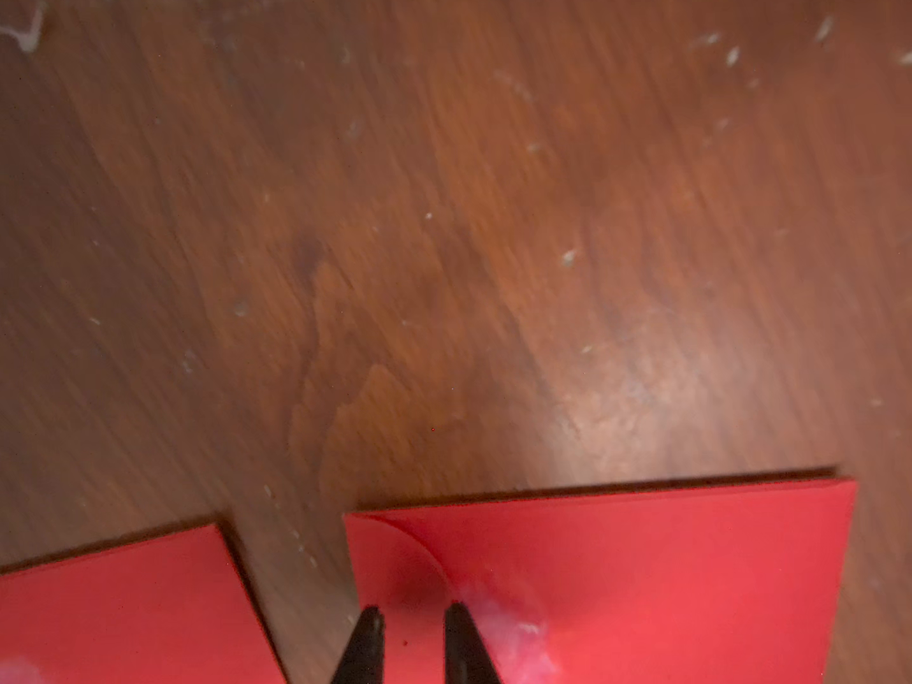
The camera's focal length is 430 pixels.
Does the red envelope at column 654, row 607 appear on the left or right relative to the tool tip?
Right
